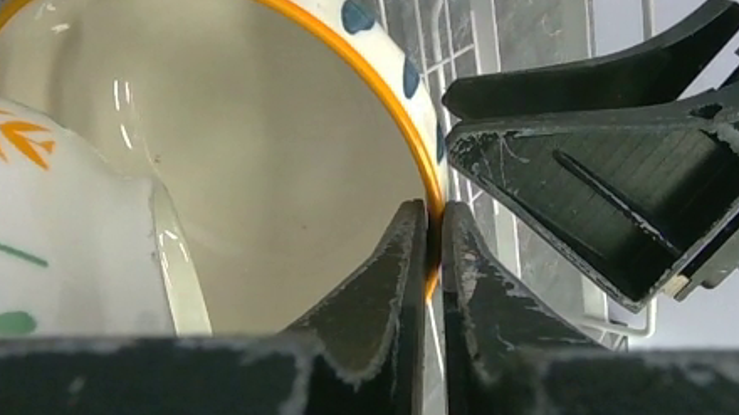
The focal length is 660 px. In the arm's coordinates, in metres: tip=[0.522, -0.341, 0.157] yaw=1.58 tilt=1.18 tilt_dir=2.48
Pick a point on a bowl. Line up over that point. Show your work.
Bowl: at (220, 73)
Going straight down, the gripper lands at: (278, 188)
Error right in the picture ≈ -0.015 m
Error up in the picture ≈ 0.031 m
Picture right, in the arm's axes = (cos(yaw), sin(yaw)) = (cos(1.58), sin(1.58)) = (-0.009, 1.000)
Picture up, in the arm's axes = (-sin(yaw), cos(yaw)) = (-1.000, -0.009)
Move = error right × picture right + error up × picture up = -0.015 × (-0.009, 1.000) + 0.031 × (-1.000, -0.009) = (-0.031, -0.015) m
Target = tip + move = (0.522, -0.341) + (-0.031, -0.015) = (0.491, -0.356) m
Distance to move = √((-0.031)² + (-0.015)²) = 0.034 m
Lined up before moving (within 0.02 m)? 0.034 ≥ 0.02, so no
